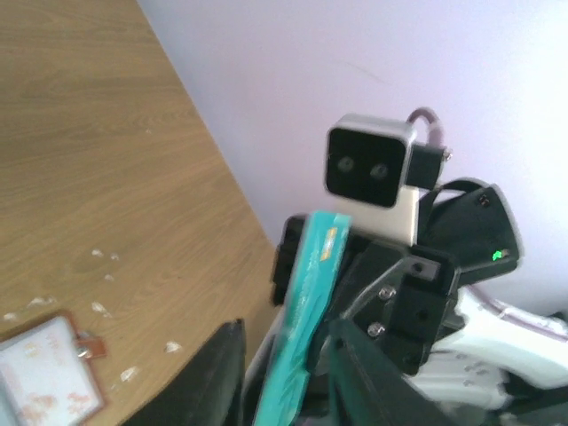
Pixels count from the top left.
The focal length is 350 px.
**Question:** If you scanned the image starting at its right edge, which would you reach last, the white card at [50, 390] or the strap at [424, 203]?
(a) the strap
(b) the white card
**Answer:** b

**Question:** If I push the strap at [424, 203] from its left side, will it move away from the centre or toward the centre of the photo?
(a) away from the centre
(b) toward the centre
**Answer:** a

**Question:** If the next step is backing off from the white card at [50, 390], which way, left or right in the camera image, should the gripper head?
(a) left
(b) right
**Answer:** b

